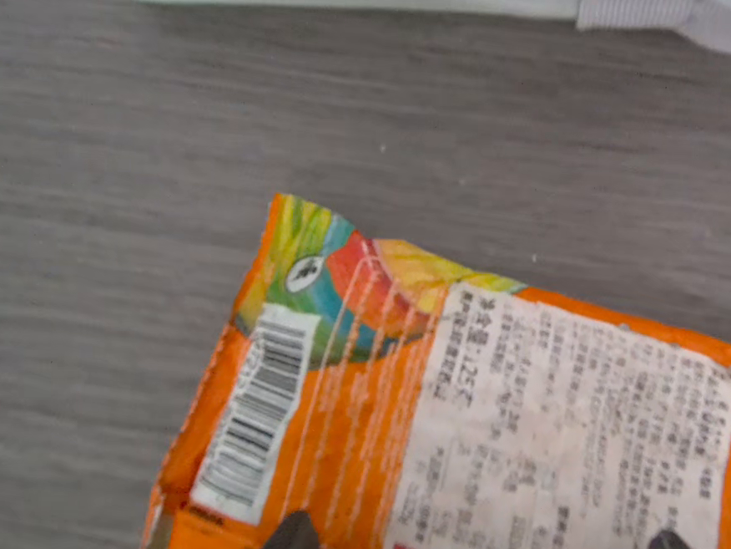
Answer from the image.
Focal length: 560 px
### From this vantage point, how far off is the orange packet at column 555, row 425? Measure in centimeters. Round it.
9 cm

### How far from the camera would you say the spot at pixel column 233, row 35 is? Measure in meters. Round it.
0.15 m

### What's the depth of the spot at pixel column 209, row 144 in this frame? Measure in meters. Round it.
0.15 m

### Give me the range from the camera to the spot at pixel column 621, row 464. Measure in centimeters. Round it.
9 cm

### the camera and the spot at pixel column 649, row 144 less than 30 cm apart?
yes

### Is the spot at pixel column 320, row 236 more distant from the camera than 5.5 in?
no

